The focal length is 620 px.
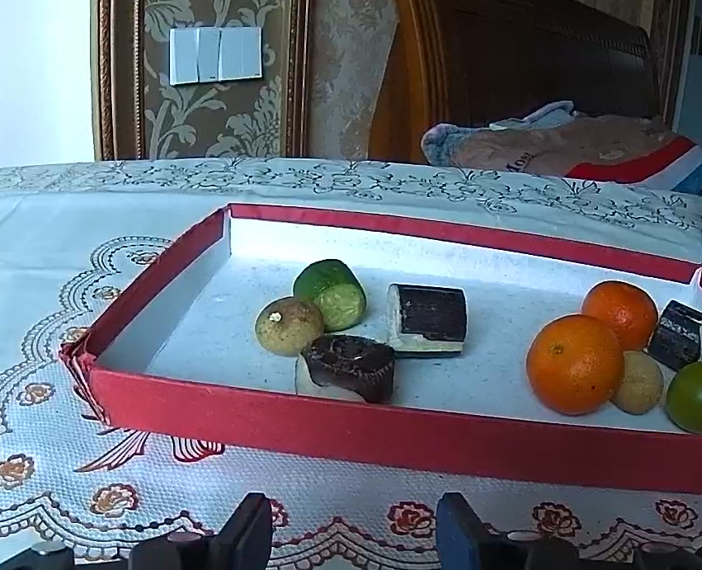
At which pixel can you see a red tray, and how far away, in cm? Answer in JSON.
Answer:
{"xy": [444, 441], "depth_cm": 21.1}

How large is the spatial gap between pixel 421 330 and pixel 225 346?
0.309 feet

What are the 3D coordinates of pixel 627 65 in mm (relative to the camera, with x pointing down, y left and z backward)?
(-894, -1077, -2168)

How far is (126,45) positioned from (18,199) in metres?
0.41

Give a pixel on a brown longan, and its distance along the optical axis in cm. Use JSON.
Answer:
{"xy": [638, 380], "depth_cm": 25.4}

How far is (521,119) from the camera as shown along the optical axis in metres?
1.51

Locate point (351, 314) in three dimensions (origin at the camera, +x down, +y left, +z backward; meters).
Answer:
(0.015, 0.000, -0.307)

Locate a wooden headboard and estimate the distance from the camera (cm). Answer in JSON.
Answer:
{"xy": [492, 50], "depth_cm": 140.1}

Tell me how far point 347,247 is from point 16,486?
0.802ft

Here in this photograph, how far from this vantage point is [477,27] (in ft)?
4.41

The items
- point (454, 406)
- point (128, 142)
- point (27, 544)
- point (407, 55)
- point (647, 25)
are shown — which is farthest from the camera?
point (647, 25)

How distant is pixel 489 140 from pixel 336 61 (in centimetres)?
34.4

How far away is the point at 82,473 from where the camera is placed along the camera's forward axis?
0.21m

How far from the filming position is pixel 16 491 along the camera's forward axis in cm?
19.5

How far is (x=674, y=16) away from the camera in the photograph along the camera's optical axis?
2664mm

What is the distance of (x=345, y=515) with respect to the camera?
201mm

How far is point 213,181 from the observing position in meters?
0.56

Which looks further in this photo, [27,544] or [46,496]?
[46,496]

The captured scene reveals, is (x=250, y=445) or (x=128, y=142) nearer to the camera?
(x=250, y=445)

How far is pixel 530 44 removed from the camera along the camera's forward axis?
1.55m
